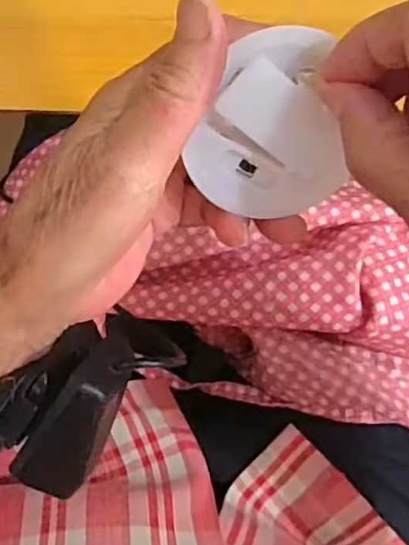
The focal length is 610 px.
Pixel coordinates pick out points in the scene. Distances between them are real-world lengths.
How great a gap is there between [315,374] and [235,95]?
0.204 metres

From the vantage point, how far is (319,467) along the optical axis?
1.228 ft

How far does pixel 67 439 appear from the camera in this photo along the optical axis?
243 mm

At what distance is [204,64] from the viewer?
0.178 meters

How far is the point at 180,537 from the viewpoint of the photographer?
0.310 metres

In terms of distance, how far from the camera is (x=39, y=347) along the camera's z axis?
22.0 cm

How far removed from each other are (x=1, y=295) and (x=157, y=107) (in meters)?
0.077

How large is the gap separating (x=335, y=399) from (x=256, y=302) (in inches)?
2.74

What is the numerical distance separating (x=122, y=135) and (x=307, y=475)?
26.1 cm

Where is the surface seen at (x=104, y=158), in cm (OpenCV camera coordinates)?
(-3.0, -3.4, 17.5)

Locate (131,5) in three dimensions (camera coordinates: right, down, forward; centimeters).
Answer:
(-4.2, -15.2, 32.5)

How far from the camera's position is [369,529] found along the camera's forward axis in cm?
37.2

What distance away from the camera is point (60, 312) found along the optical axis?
20.6 cm

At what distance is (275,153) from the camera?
0.698 feet

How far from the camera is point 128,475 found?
34.7cm

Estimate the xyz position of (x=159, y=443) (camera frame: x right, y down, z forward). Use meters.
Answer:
(-0.027, 0.092, 0.349)
